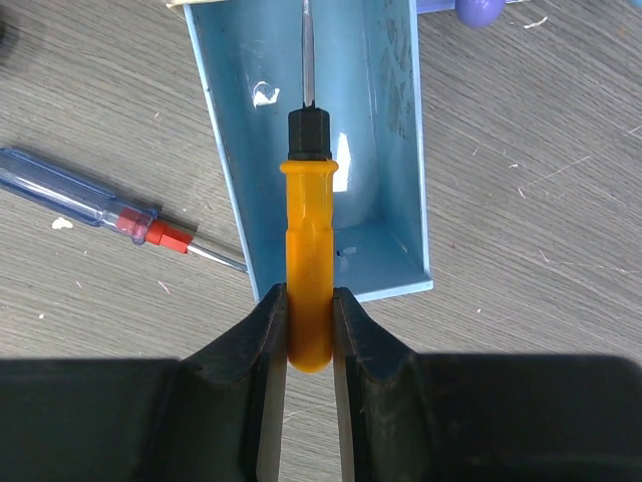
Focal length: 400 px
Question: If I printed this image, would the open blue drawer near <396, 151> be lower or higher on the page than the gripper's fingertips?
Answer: higher

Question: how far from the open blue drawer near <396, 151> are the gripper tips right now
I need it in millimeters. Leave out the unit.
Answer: 75

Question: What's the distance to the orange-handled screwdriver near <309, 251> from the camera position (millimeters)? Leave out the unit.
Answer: 124

